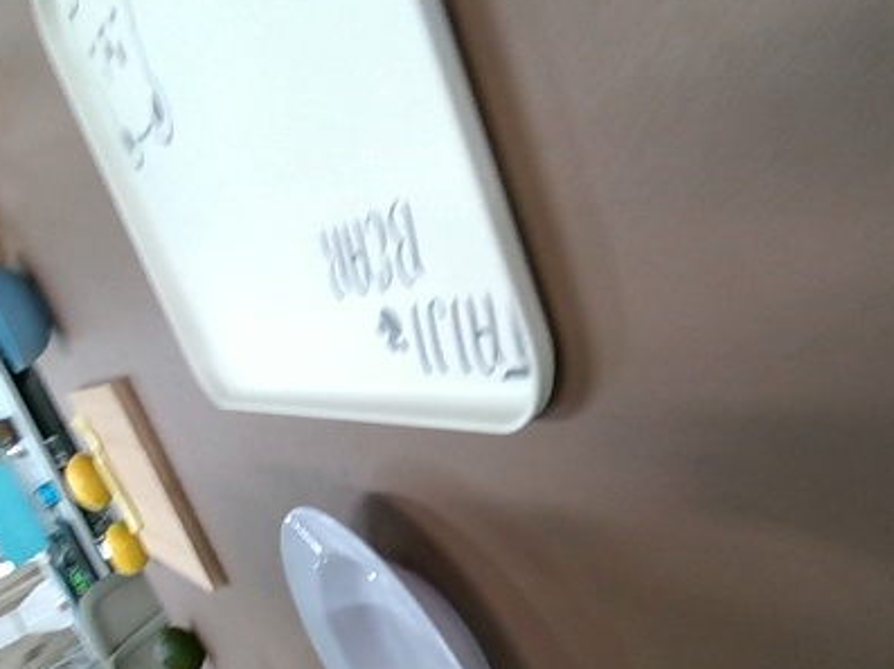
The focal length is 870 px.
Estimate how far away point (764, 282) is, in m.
0.209
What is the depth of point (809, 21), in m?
0.172
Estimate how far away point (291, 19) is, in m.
0.315
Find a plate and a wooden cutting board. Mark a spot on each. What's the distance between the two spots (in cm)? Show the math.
Plate: pixel (404, 658), depth ≈ 51.8 cm
Wooden cutting board: pixel (113, 420), depth ≈ 91.7 cm
Offset in the image plane ≈ 37.5 cm
Depth offset = 91.7 − 51.8 = 39.9 cm
Total distance = √(offset in the image plane² + depth offset²) = √(37.5² + 39.9²) = 54.8 cm
